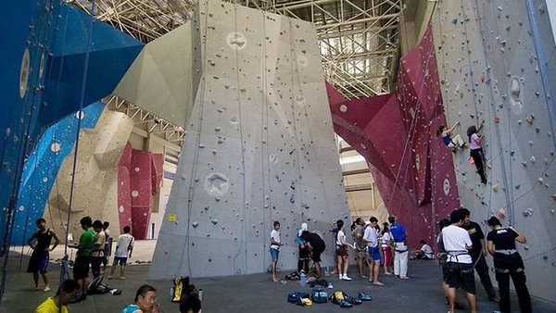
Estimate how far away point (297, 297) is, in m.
4.51
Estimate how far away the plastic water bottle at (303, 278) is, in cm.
572.3
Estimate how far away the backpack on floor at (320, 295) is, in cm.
446.9
